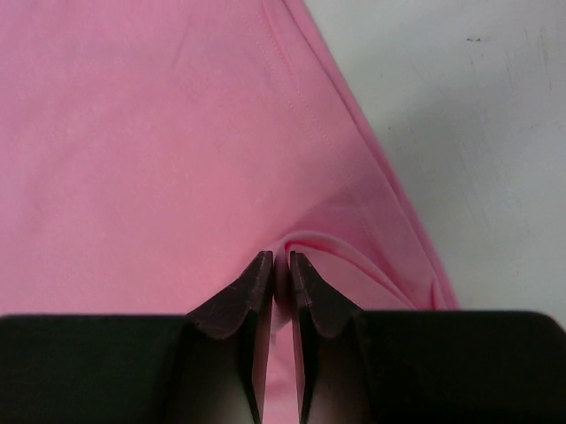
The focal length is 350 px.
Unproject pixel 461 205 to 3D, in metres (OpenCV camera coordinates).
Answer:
(0.094, -0.003, 0.180)

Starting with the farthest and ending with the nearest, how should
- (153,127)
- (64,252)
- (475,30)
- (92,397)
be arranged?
1. (64,252)
2. (153,127)
3. (475,30)
4. (92,397)

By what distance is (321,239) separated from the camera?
18.1 cm

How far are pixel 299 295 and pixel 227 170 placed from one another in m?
0.112

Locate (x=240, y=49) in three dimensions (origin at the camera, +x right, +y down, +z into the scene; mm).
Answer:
(-20, -82, 177)

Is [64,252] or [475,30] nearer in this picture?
[475,30]

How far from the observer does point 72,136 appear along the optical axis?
198 mm

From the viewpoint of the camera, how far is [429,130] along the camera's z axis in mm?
175

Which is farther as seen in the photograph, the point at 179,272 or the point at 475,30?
the point at 179,272

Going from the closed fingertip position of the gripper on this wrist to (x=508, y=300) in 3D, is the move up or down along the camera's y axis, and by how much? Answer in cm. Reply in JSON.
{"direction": "down", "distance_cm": 2.8}

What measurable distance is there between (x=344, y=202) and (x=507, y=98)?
9.3cm

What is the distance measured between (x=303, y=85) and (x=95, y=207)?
0.139 m

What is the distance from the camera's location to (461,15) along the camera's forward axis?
0.162 m

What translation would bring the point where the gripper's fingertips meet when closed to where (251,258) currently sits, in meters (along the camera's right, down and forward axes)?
(-0.016, 0.007, 0.051)

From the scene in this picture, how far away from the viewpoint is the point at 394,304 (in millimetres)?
180

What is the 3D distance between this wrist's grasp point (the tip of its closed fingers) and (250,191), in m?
0.055

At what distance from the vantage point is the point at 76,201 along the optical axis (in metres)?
0.206

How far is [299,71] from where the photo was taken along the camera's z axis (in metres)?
0.175

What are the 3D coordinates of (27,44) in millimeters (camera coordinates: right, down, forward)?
(-139, -91, 189)

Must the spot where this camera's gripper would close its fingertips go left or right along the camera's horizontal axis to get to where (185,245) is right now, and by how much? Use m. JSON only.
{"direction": "left", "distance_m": 0.055}

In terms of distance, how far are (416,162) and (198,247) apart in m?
0.129

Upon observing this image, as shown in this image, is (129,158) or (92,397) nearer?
(92,397)

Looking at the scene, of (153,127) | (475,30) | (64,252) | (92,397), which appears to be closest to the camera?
(92,397)

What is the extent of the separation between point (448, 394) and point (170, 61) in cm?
19.4

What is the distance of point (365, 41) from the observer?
0.170m

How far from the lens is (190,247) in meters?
0.203

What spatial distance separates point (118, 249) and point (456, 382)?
212 millimetres
